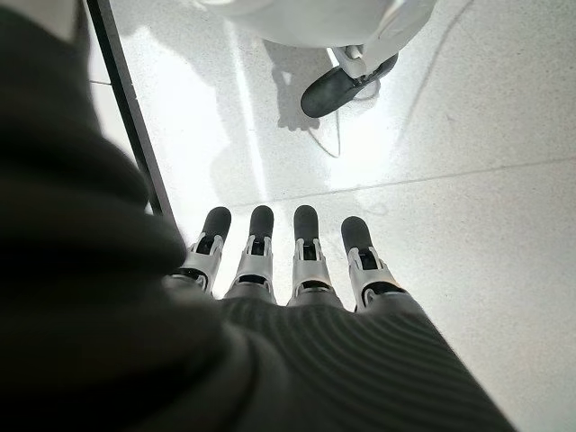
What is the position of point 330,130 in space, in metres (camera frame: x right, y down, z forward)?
(0.130, -0.173, 0.527)

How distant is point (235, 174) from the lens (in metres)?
0.603

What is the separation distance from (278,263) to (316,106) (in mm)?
359

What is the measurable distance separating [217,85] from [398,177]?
0.408 meters

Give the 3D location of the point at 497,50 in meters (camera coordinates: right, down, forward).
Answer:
(0.378, -0.272, 0.426)

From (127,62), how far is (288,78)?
0.350 m

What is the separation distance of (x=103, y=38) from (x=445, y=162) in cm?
68.0

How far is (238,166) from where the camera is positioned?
59.5 centimetres

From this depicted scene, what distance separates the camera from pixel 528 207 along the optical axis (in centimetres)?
48.4

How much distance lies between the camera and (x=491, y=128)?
462 mm

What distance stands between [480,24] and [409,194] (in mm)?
293

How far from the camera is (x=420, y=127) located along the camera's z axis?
49.0cm

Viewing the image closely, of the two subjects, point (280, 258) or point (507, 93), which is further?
point (280, 258)

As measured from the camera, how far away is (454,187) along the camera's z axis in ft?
1.666

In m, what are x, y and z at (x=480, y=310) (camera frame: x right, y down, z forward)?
(0.460, 0.197, 0.569)

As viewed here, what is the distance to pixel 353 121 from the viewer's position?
51.3 centimetres

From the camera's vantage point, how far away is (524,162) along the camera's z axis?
1.523 feet

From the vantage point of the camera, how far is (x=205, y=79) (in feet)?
1.803

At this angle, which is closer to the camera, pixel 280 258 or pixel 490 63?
pixel 490 63

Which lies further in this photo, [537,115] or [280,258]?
[280,258]

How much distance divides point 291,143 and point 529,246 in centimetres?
49.9
